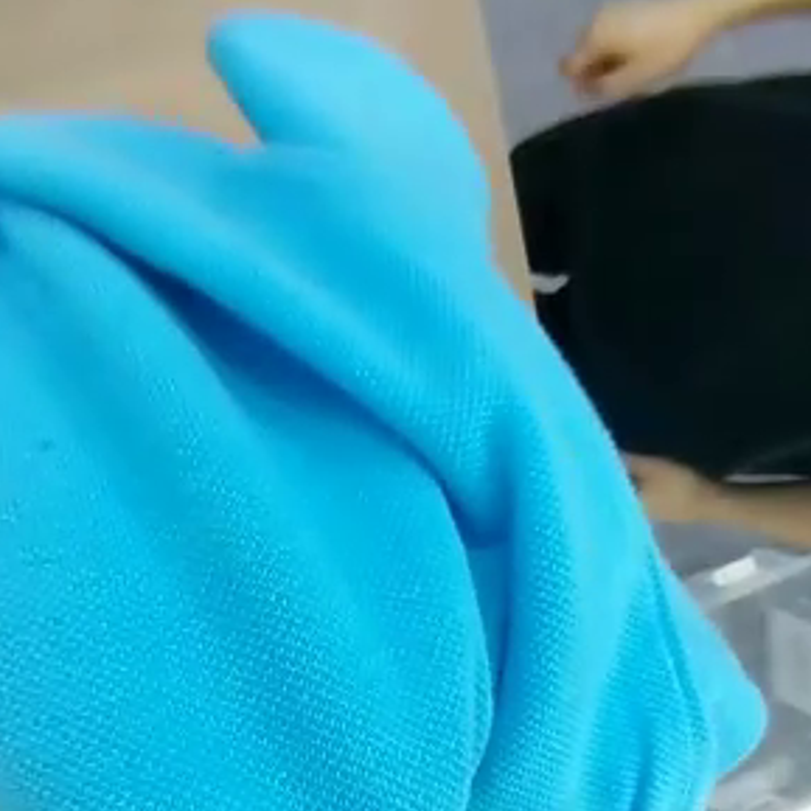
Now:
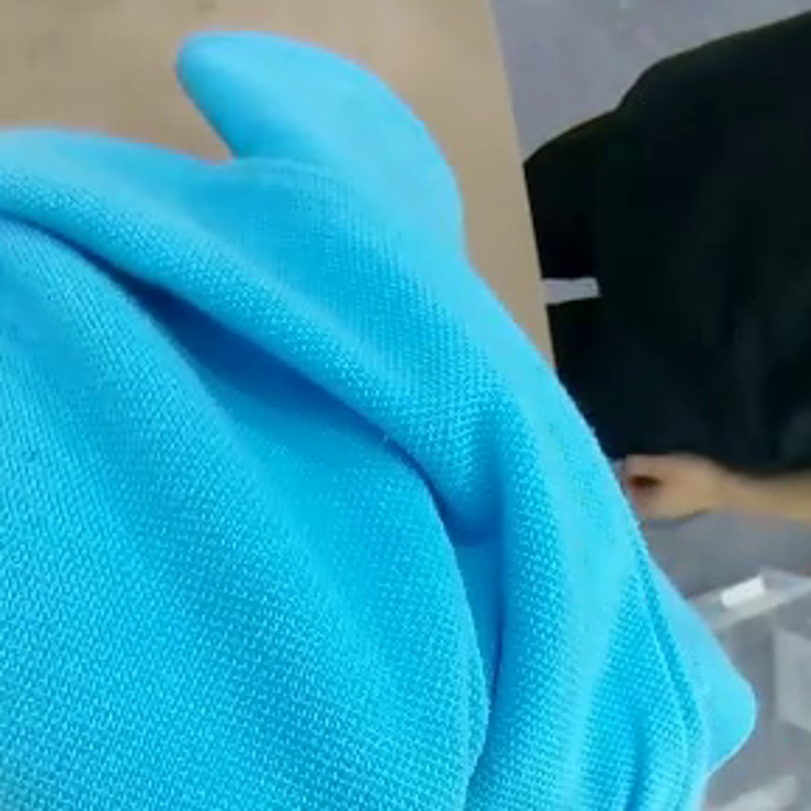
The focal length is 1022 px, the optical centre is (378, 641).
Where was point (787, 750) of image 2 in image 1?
[781, 731]
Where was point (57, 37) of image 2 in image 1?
[34, 5]
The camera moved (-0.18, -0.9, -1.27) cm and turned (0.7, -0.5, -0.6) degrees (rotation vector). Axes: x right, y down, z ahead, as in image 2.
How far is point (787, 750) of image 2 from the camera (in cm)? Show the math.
Same point in image 1: (781, 731)
Lens distortion: too large to triangulate
Depth by eye ≈ 203.8 cm
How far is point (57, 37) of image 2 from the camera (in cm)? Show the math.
Same point in image 1: (34, 5)
Lens distortion: too large to triangulate
Depth by eye ≈ 50.4 cm
